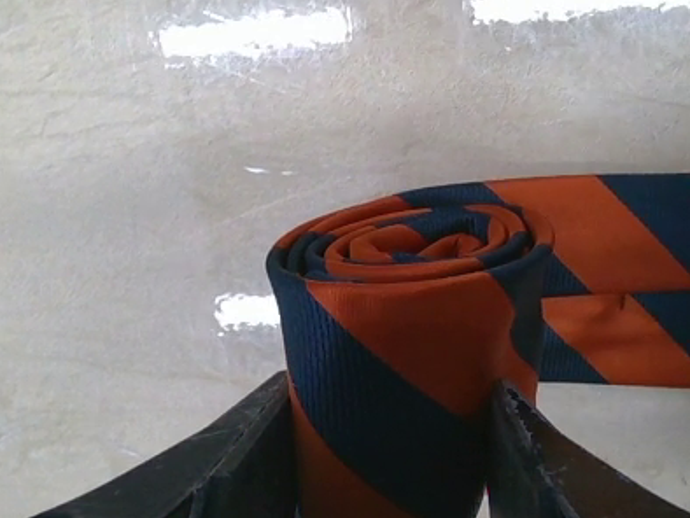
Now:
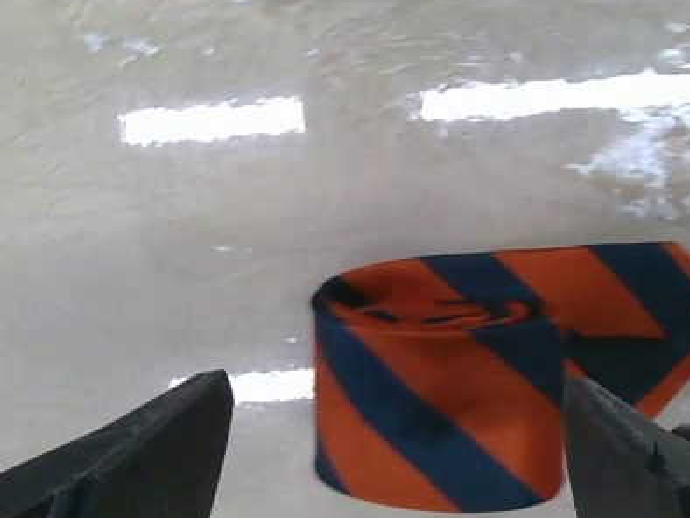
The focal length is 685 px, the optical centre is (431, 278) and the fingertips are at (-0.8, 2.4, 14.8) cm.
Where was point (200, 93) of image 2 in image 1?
out of view
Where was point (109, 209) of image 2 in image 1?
[116, 123]
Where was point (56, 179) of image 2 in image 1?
[50, 87]
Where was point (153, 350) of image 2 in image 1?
[179, 294]
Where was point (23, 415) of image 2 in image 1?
[37, 368]
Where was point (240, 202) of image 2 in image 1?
[275, 110]
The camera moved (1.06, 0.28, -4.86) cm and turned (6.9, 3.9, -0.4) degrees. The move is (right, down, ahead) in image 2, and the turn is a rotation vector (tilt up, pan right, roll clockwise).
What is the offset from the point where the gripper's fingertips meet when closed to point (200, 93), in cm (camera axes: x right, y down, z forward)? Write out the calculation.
Match in image 1: out of view, so can't triangulate
Estimated depth ≈ 23.8 cm
Right of the camera = (x - centre x) · depth / focal length = (200 - 431) · 23.8 / 685 = -8.0 cm
Down from the camera = (y - centre y) · depth / focal length = (93 - 278) · 23.8 / 685 = -6.4 cm
Offset = (right, down, depth) - fingertips = (-8.0, -6.4, 23.8) - (-0.8, 2.4, 14.8) = (-7.2, -8.8, 9.0) cm
Would the fingertips close on that exact spot? no
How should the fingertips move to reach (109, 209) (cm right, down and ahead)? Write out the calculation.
Match in image 1: (116, 123)
Lens distortion: small
Corrected for the turn = (116, 123) rotated by (-6.9, -3.9, 0.4) degrees = (66, 202)
Parallax in x = 66 - 109 = -43 px
Pixels from centre = 66 - 431 = -365 px
Depth = (focal length · move right - pixels from centre · move ahead) / parallax = (685 · 1.06 - (-365) · (-4.86)) / (-43) = (726.1 - 1773.9) / (-43) = -1047.8 / (-43) = 24.4 cm
Right of the camera = (x - centre x) · depth / focal length = (109 - 431) · 24.4 / 685 = -11.5 cm
Down from the camera = (y - centre y) · depth / focal length = (209 - 278) · 24.4 / 685 = -2.5 cm
Offset = (right, down, depth) - fingertips = (-11.5, -2.5, 24.4) - (-0.8, 2.4, 14.8) = (-10.7, -4.9, 9.6) cm
Would the fingertips close on that exact spot? no
